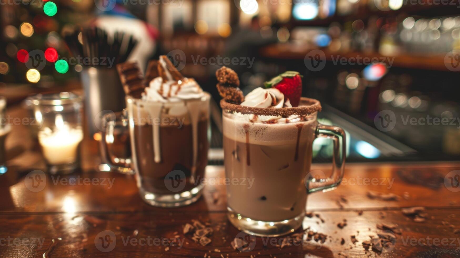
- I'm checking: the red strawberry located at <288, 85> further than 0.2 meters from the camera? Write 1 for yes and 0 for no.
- 1
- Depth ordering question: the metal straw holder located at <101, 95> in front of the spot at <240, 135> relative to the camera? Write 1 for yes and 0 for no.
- 0
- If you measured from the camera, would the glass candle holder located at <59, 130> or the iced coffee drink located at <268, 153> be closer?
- The iced coffee drink is in front.
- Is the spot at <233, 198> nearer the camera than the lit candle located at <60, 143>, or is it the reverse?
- Should be the spot at <233, 198>.
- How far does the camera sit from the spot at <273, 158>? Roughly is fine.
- 0.33 meters, roughly.
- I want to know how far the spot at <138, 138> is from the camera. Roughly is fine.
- Somewhere near 0.38 meters.
